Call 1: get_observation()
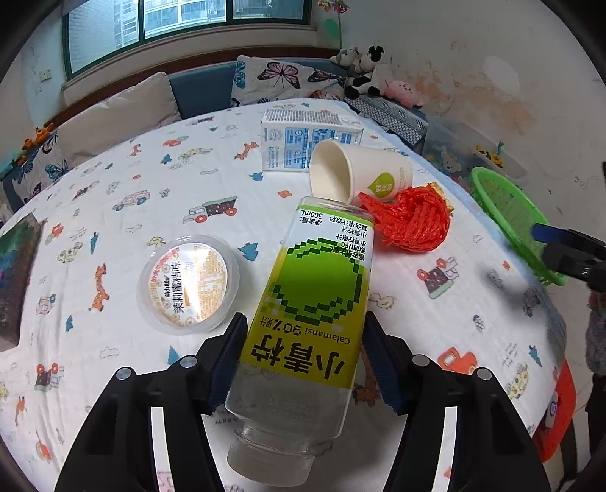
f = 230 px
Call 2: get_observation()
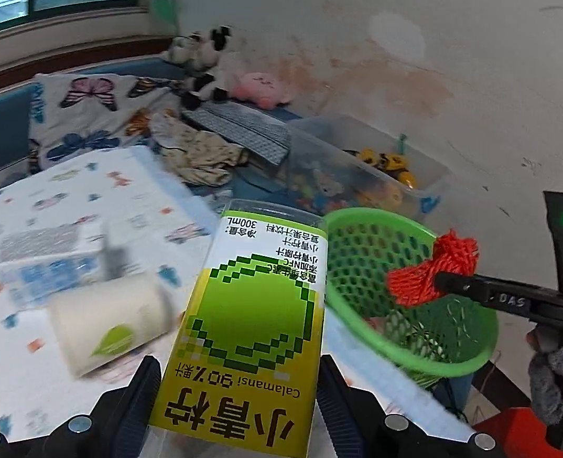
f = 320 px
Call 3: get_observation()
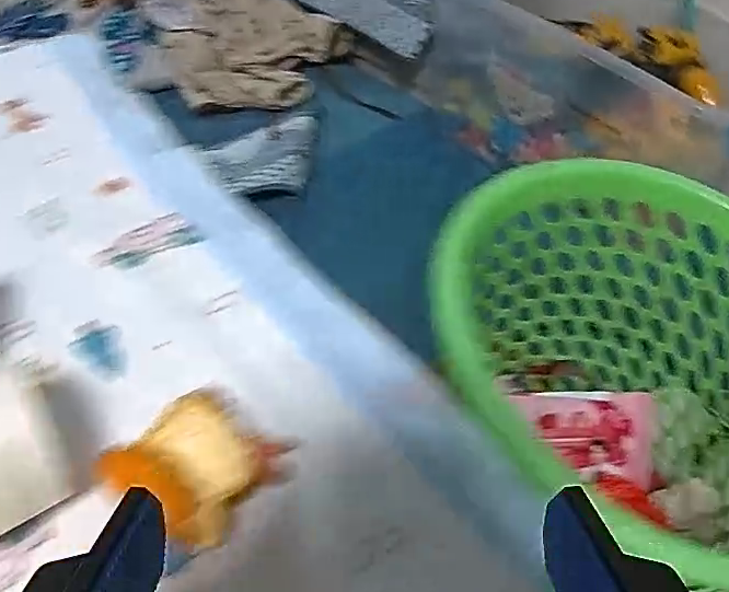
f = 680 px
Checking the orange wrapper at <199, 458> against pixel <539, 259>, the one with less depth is the orange wrapper at <199, 458>.
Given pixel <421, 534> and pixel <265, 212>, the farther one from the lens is pixel <265, 212>.
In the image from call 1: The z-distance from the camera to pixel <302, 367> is 0.09 m.
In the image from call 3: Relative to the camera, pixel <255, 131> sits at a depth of 0.89 m.
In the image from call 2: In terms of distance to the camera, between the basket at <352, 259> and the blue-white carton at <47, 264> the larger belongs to the basket.
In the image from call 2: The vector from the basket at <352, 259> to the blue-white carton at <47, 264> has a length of 0.41 m.
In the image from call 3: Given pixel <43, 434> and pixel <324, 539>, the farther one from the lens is pixel <324, 539>.
